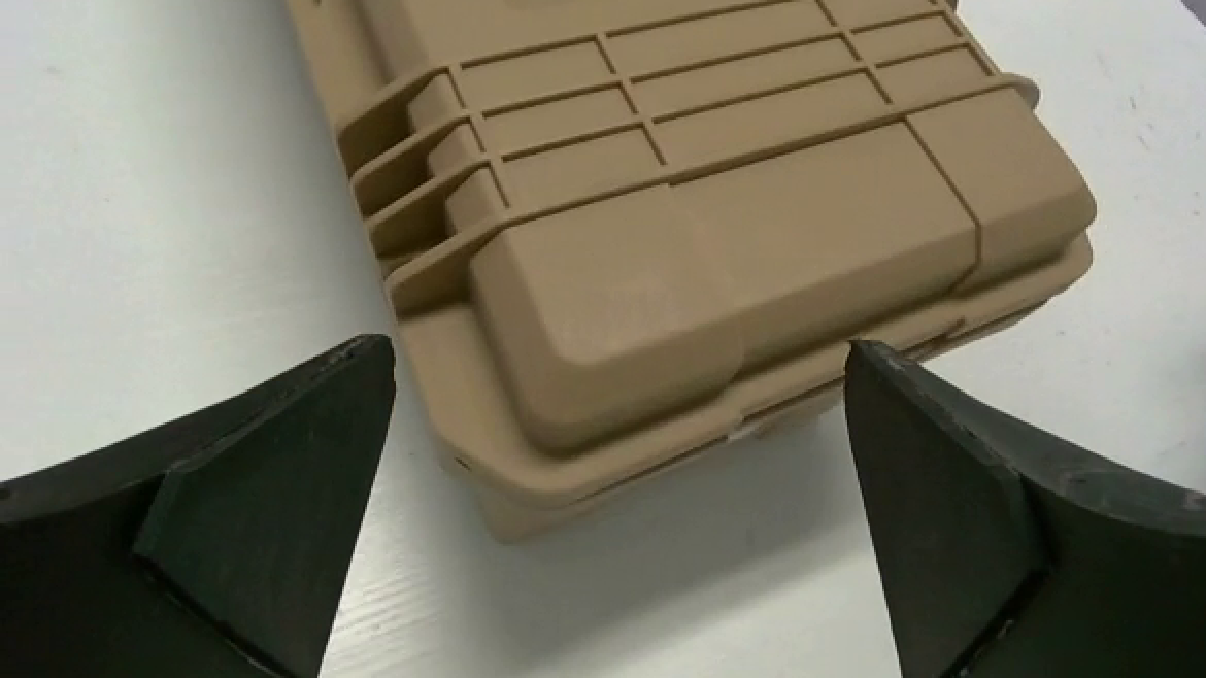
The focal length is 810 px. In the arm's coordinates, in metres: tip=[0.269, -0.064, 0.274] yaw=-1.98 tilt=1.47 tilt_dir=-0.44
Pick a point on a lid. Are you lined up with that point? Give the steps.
Lid: at (644, 200)
Spot straight below the gripper: (548, 496)
Error right in the picture ≈ 0.017 m
Error up in the picture ≈ 0.075 m
Picture right, in the arm's axes = (cos(yaw), sin(yaw)) = (cos(-1.98), sin(-1.98)) = (-0.398, -0.917)
Picture up, in the arm's axes = (-sin(yaw), cos(yaw)) = (0.917, -0.398)
Move = error right × picture right + error up × picture up = 0.017 × (-0.398, -0.917) + 0.075 × (0.917, -0.398) = (0.062, -0.045) m
Goal = tip + move = (0.269, -0.064) + (0.062, -0.045) = (0.331, -0.109) m
Length of the move = √(0.062² + (-0.045)²) = 0.077 m
Lined up (within 0.02 m)? 0.077 ≥ 0.02, so no
